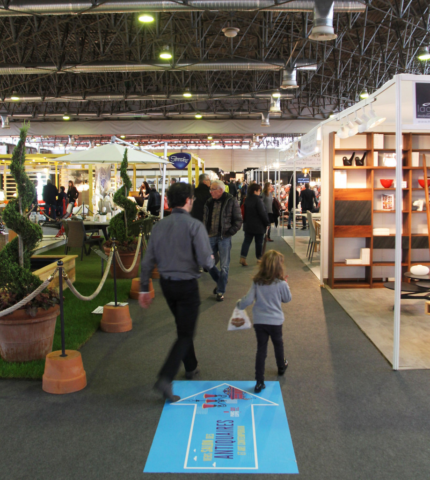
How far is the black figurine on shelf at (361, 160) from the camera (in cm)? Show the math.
Edges: (364, 151), (361, 166)
Actual span: about 22.2 cm
Span in the image = sqrt((364 - 361)^2 + (166 - 151)^2) = 15 px
Focal length: about 450 px
Distance from the camera = focal length * actual span / span in the image = 450 * 22.2 / 15 = 666.0 cm
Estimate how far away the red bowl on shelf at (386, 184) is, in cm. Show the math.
Edges: (379, 181), (393, 181)
Actual span: about 20.6 cm
Span in the image = 393 - 379 = 14 px
Distance from the camera = focal length * actual span / span in the image = 450 * 20.6 / 14 = 662.1 cm
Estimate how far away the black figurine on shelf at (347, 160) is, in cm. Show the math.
Edges: (354, 152), (343, 165)
Actual span: about 26.8 cm
Span in the image = sqrt((354 - 343)^2 + (165 - 152)^2) = 17 px
Distance from the camera = focal length * actual span / span in the image = 450 * 26.8 / 17 = 709.4 cm
